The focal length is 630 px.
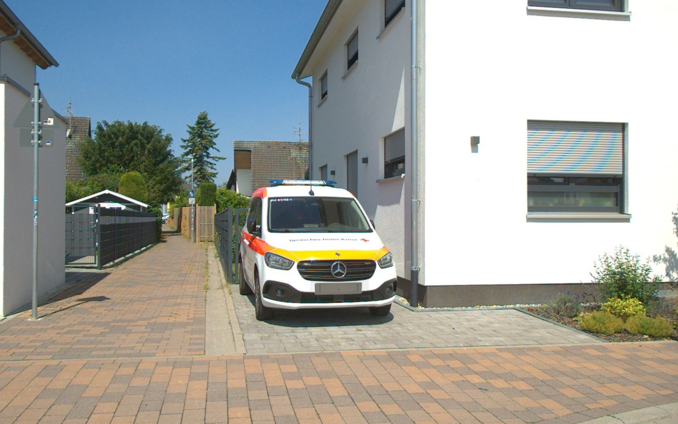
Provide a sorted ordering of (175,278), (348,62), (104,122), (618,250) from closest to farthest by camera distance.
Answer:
1. (618,250)
2. (175,278)
3. (348,62)
4. (104,122)

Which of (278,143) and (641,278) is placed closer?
(641,278)

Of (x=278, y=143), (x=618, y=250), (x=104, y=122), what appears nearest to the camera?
(x=618, y=250)

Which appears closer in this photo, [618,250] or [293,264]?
[293,264]

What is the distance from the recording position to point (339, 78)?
1623 centimetres

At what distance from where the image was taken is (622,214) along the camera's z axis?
9775 millimetres

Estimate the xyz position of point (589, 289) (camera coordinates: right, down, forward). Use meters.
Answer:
(3.80, 1.11, 9.59)

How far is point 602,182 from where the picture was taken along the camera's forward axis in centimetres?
997

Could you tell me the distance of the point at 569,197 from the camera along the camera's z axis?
32.5 ft

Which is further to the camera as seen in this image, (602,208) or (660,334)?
(602,208)

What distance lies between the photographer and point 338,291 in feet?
24.8

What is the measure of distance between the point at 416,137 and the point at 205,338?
4.28 m

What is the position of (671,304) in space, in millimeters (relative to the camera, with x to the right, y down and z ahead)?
(4508, 1191, 8580)

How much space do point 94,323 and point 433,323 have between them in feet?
14.0

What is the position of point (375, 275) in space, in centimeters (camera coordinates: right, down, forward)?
(44, 73, 763)

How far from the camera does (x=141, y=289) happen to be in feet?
38.8

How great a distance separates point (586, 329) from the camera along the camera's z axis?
7672mm

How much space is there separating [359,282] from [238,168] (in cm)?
5749

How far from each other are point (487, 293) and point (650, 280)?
220 cm

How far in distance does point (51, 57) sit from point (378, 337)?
17784 millimetres

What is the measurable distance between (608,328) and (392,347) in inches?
107

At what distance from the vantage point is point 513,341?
22.9ft

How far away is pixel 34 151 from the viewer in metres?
9.78
